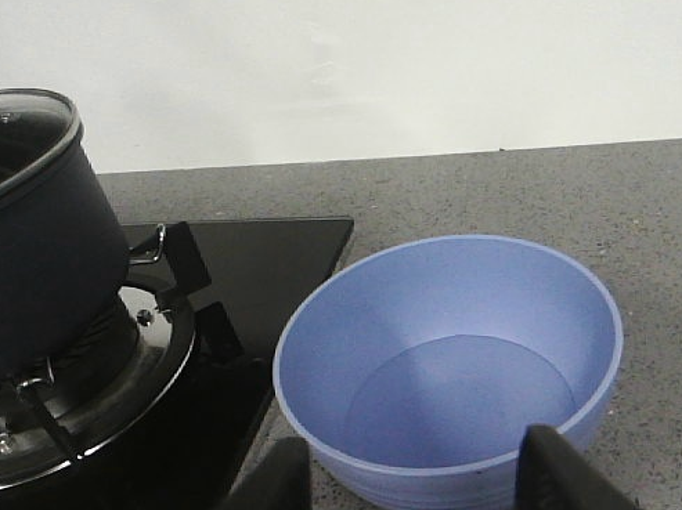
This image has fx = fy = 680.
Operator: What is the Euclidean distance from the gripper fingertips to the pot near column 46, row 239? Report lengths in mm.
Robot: approximately 268 mm
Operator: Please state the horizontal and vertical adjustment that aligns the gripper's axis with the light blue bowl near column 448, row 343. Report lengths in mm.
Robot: 21 mm right, 81 mm down
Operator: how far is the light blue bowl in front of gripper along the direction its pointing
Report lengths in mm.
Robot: approximately 236 mm
